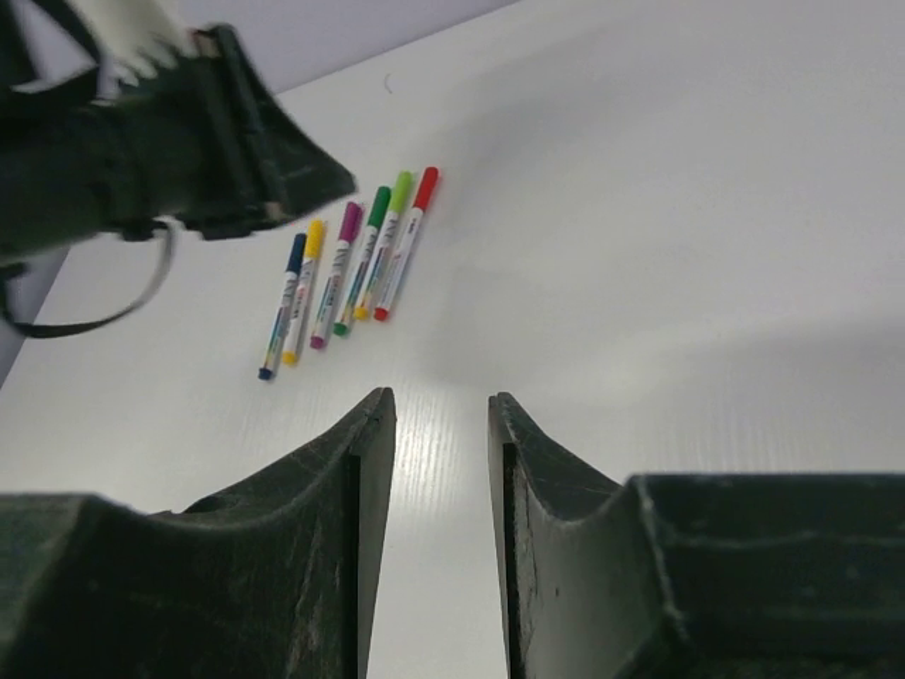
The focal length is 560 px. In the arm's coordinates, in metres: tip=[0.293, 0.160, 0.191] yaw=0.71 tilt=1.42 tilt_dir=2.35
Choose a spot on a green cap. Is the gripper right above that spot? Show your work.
Green cap: pixel (403, 184)
Where the gripper would land: (612, 524)
Gap right in the image ≈ -0.138 m
Gap up in the image ≈ 0.291 m
Image right, in the arm's axes = (cos(yaw), sin(yaw)) = (cos(0.71), sin(0.71)) = (0.758, 0.652)
Image up, in the arm's axes = (-sin(yaw), cos(yaw)) = (-0.652, 0.758)
Move = gap right × image right + gap up × image up = -0.138 × (0.758, 0.652) + 0.291 × (-0.652, 0.758) = (-0.294, 0.131) m
Goal = tip + move = (0.293, 0.160) + (-0.294, 0.131) = (-0.001, 0.291) m
Distance to move = √((-0.294)² + 0.131²) = 0.322 m
Lined up (within 0.02 m)? 0.322 ≥ 0.02, so no
